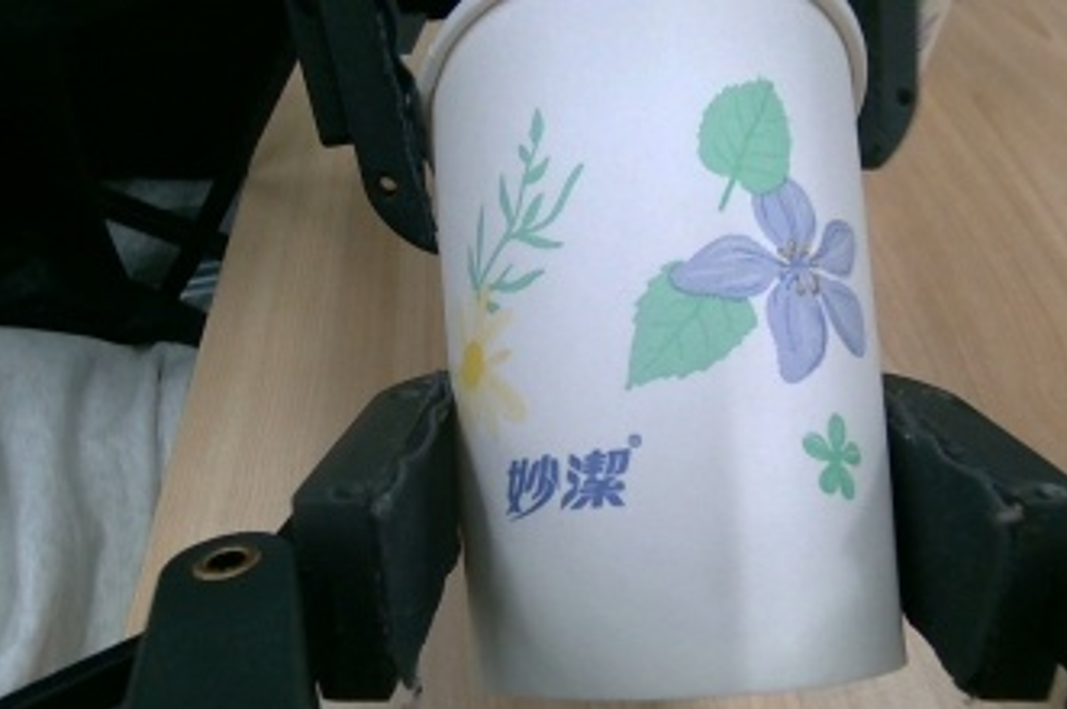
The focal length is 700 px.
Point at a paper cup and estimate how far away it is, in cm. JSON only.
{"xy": [681, 572], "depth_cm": 7.0}
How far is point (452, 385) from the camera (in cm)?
8.8
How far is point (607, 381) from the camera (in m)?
0.072
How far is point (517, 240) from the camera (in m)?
0.077
